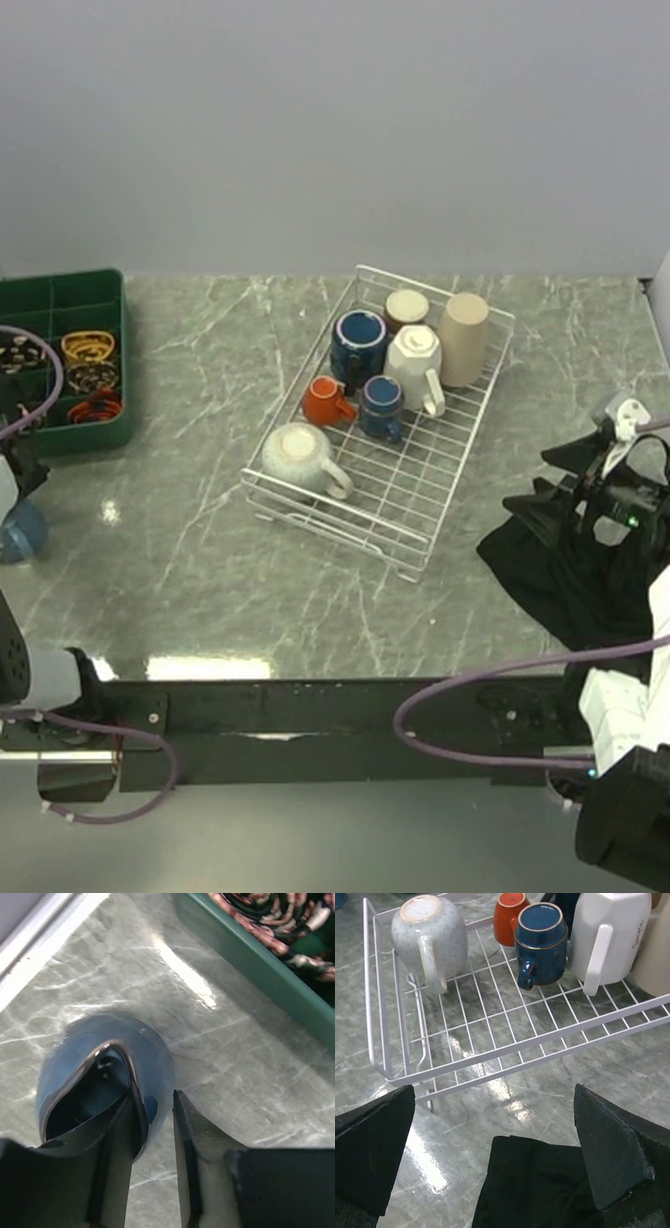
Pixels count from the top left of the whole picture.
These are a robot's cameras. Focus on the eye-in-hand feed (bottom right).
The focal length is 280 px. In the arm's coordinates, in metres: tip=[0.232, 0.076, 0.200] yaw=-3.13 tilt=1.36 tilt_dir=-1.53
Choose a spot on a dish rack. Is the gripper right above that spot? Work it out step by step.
Dish rack: at (553, 1035)
Spot straight below the gripper: (517, 1147)
Gap right in the image ≈ 0.042 m
Gap up in the image ≈ 0.088 m
Image right, in the arm's axes = (cos(yaw), sin(yaw)) = (cos(-3.13), sin(-3.13)) = (-1.000, -0.012)
Image up, in the arm's axes = (-sin(yaw), cos(yaw)) = (0.012, -1.000)
Move = gap right × image right + gap up × image up = 0.042 × (-1.000, -0.012) + 0.088 × (0.012, -1.000) = (-0.041, -0.089) m
Goal = tip + move = (0.232, 0.076) + (-0.041, -0.089) = (0.191, -0.013) m
Length of the move = √((-0.041)² + (-0.089)²) = 0.098 m
Lined up (within 0.02 m)? 0.098 ≥ 0.02, so no
